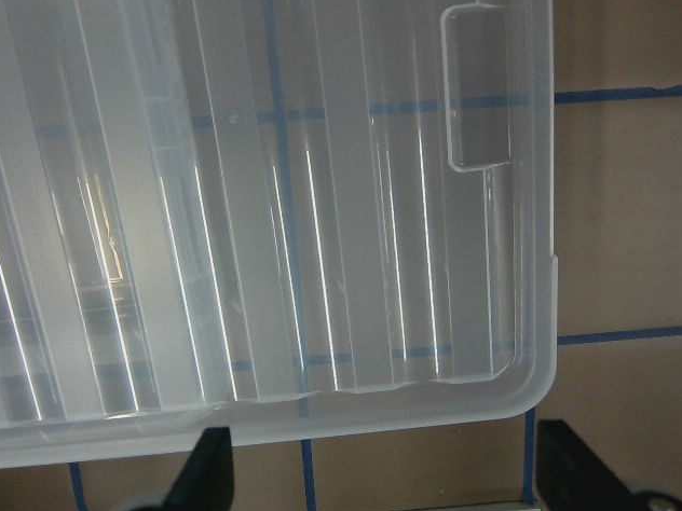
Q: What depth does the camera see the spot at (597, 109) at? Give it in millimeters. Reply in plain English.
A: I'd estimate 457 millimetres.
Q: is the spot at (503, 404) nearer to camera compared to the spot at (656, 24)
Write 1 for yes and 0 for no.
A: 1
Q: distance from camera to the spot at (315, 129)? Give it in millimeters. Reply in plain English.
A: Depth: 455 millimetres.
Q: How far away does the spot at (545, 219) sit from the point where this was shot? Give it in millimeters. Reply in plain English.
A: About 285 millimetres.
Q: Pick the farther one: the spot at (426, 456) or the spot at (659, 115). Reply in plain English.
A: The farther one is the spot at (426, 456).
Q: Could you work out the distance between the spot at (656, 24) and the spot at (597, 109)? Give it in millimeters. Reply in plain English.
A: approx 87 millimetres
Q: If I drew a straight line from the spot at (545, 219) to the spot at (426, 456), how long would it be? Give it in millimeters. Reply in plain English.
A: Around 351 millimetres, point to point.
